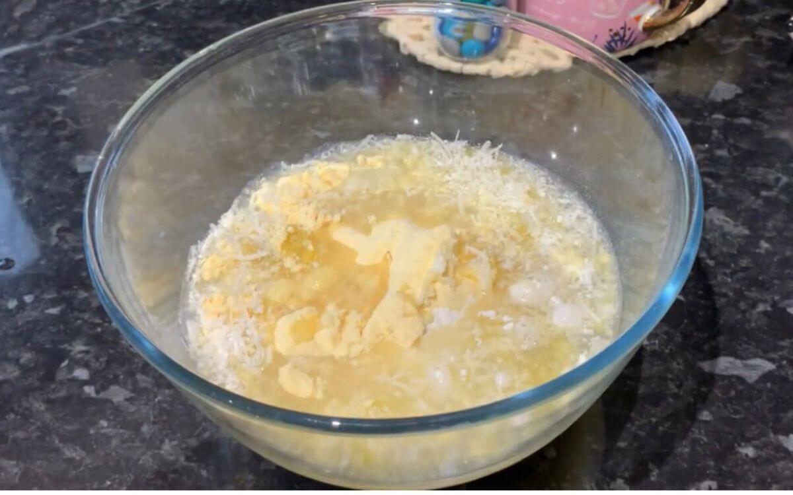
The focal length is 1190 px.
The range from the camera to the food mixture in bowl at (399, 282) is 46.4 centimetres.
The z-distance from the camera to the point at (643, 143) is 47.7 centimetres.
From the viewpoint, the point at (725, 107) is farther than the point at (307, 289) by approximately 11.0 centimetres.
Measured from the camera, the point at (347, 356) is 44.0 centimetres away.
The point at (307, 289) and the food mixture in bowl at (399, 282) are 3.7 centimetres apart.
